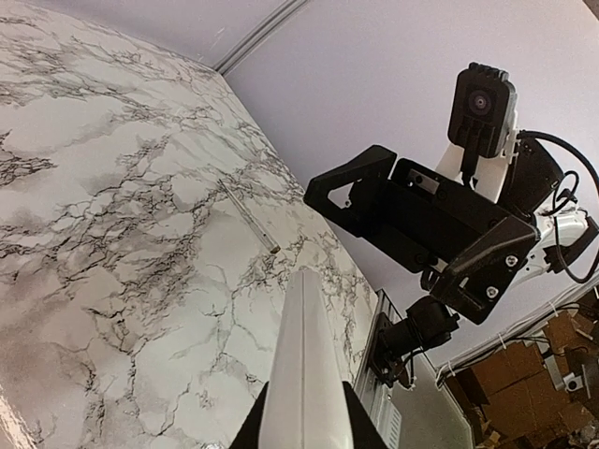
1. Please report the distance between the lens and the surface at column 541, row 202. Give it in cm.
21.0
2. Please report the distance between the lens and the surface at column 124, row 349. Give it in cm.
18.9
3. Please report the distance between the lens and the surface at column 338, row 151. Give it in cm.
73.2
